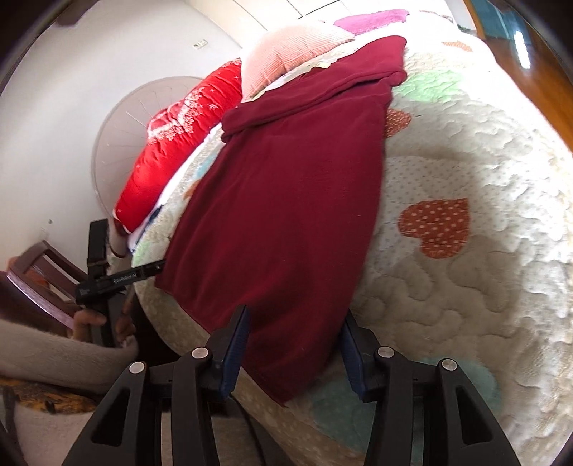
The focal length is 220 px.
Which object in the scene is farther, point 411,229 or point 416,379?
point 411,229

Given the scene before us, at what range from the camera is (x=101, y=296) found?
209mm

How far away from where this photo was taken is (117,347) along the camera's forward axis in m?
0.23

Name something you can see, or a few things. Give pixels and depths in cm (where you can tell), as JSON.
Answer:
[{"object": "pink pillow", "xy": [286, 50]}, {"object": "red duvet", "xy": [178, 143], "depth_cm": 66.3}, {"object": "wooden chair", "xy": [39, 272]}]

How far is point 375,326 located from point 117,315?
325mm

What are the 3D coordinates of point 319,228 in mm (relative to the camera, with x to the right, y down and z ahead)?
(21, -17, 142)

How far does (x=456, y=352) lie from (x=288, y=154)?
21.9 cm

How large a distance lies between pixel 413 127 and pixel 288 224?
0.14 metres

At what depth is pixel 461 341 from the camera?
0.244 feet

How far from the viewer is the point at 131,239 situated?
2.587 feet

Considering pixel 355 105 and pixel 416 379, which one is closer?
pixel 416 379

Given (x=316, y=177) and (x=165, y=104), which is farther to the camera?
(x=165, y=104)

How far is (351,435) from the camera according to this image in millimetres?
79

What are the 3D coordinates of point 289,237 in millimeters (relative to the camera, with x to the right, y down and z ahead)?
(1, -13, 159)

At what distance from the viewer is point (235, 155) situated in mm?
321

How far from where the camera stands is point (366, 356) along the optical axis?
0.07 m

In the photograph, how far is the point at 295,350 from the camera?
11.5cm

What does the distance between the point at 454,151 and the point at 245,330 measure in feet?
0.58
